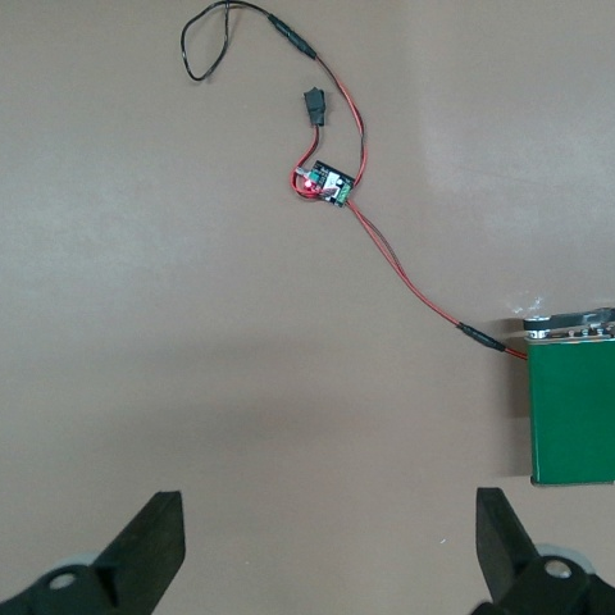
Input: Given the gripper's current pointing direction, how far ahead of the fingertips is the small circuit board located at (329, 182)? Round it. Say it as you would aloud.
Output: forty-one centimetres
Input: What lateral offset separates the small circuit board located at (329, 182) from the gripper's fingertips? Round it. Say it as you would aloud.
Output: three centimetres left
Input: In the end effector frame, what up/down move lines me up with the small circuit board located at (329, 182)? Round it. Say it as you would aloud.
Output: seventeen centimetres up
